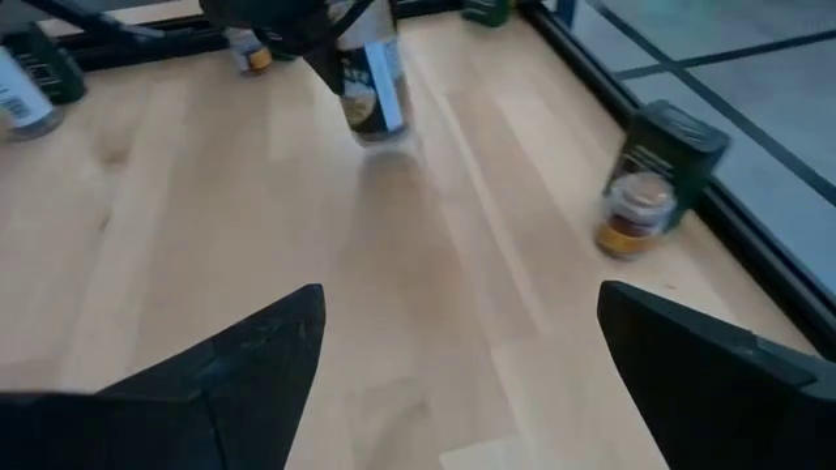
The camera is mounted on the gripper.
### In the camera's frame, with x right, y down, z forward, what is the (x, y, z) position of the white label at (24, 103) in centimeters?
-40.5, -13.6, 43.4

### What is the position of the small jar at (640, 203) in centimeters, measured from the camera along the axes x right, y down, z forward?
14.5, -2.1, 27.4

